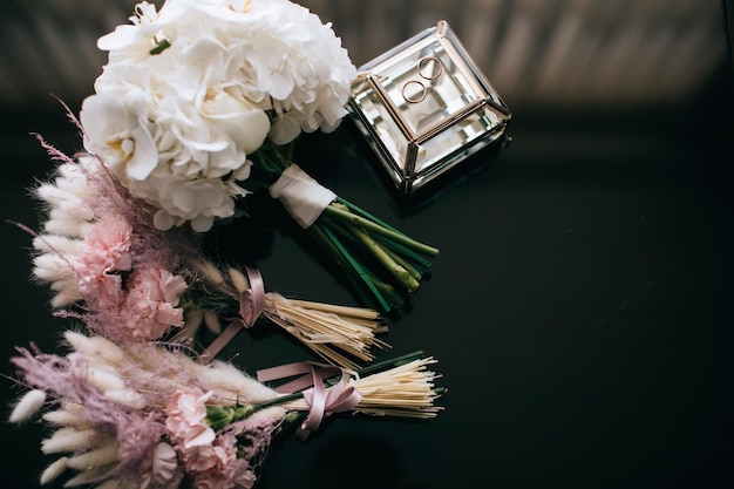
**Depth to the white satin ribbon wrap, please.
A. 1.817 meters B. 0.832 meters**
B

**How long is the pair of gold rings physically?
A. 0.085 meters B. 0.042 meters**
B

**please estimate depth for the gold metal box frame
A. 3.665 meters B. 0.860 meters C. 0.417 meters D. 1.775 meters**
B

**Let me know the length of the bouquet stem bundle located at column 291, row 316.
A. 0.076 meters B. 0.155 meters**
B

**How wide is the white satin ribbon wrap, so I know how far to open the claw?
A. 0.041 meters B. 0.076 meters C. 0.141 meters**
A

